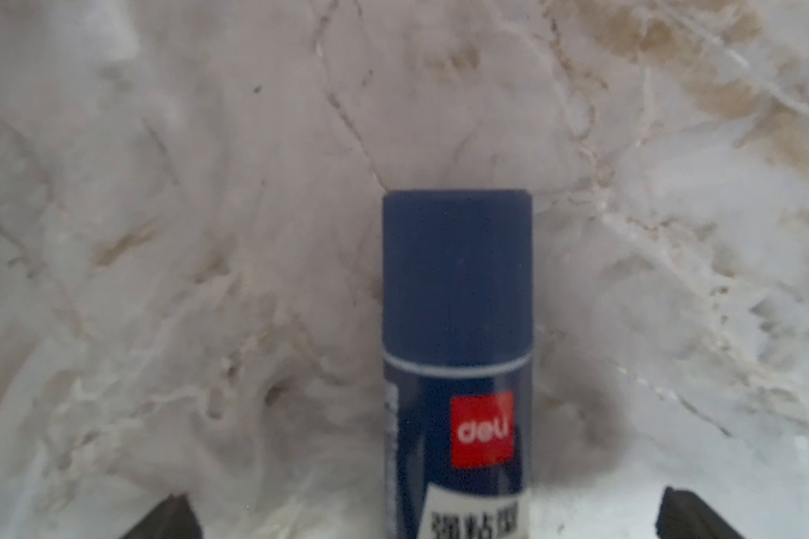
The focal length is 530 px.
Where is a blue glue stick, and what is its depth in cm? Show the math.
Pixel: (456, 342)
Endpoints: (386, 433), (528, 433)
Apparent size = 528 - 386 = 142 px
Real size ≈ 2.3 cm
Depth = focal length × real size / apparent size = 530 × 2.3 / 142 = 8.6 cm
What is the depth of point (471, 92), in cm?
10.2
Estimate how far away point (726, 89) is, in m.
0.10
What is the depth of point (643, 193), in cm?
10.4
